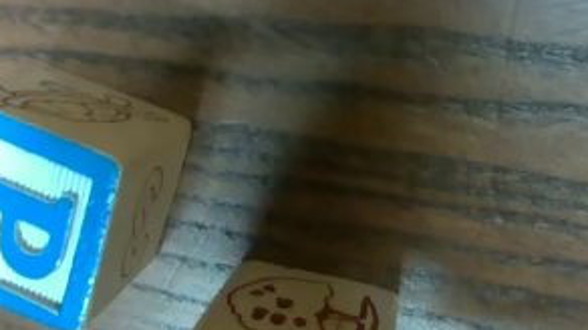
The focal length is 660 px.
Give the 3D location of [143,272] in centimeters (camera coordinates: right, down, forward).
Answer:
(-2.9, 2.1, 12.6)

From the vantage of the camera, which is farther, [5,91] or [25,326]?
[25,326]

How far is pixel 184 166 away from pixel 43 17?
0.04 m

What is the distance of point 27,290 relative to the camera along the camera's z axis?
96mm

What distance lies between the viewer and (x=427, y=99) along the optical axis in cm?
10.8

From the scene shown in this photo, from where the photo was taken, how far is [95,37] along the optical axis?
0.12 meters

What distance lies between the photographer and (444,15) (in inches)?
4.11

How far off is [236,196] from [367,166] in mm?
24

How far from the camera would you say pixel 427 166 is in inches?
4.35

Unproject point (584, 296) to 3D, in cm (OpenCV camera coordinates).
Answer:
(4.9, 2.2, 11.0)

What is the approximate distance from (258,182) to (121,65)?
32mm

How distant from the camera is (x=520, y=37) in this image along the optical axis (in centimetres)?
10.3

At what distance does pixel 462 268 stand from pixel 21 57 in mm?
88

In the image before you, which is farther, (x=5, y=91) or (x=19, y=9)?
(x=19, y=9)

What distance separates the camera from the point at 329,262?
0.12m

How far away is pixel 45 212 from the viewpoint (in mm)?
91

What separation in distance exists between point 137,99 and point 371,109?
4.1 centimetres

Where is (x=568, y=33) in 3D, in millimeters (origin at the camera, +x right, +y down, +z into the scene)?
(41, -20, 102)

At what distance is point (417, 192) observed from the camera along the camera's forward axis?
112 millimetres

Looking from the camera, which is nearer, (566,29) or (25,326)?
(566,29)
